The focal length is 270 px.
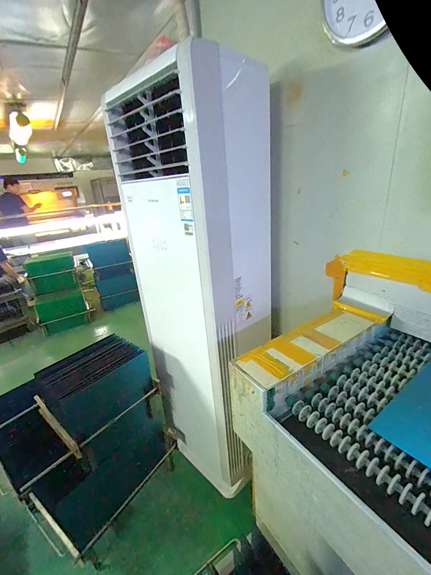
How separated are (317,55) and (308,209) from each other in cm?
51.4

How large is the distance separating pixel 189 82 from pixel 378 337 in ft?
3.313

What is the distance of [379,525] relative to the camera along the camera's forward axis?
1.468 feet

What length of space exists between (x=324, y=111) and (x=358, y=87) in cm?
12.7

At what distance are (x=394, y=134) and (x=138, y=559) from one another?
1986 millimetres

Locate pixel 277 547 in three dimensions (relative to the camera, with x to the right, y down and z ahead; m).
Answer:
(0.189, 0.792, 0.814)

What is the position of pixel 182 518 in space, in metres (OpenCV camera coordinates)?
(-0.171, 1.196, 1.381)

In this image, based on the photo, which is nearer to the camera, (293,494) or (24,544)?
(293,494)

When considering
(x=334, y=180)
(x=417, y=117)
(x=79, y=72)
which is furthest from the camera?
(x=79, y=72)

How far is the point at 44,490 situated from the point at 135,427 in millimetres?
493

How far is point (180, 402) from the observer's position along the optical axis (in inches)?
66.17

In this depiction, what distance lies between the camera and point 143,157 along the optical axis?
1.052 m

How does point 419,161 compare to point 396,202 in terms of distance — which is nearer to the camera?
point 419,161

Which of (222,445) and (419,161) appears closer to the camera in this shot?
(419,161)

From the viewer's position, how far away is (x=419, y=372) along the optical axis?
2.528 ft

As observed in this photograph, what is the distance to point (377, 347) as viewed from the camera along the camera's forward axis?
91.2 cm

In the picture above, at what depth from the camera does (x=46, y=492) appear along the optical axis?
4.371 ft

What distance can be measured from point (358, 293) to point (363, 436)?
0.562 meters

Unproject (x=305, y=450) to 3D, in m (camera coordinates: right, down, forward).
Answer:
(0.195, 0.352, 0.574)

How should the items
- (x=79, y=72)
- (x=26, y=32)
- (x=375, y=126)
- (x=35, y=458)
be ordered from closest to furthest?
(x=375, y=126) < (x=35, y=458) < (x=26, y=32) < (x=79, y=72)

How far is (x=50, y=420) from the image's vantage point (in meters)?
1.274

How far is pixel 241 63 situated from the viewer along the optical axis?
1.058 metres

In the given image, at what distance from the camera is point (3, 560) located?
1.261 meters
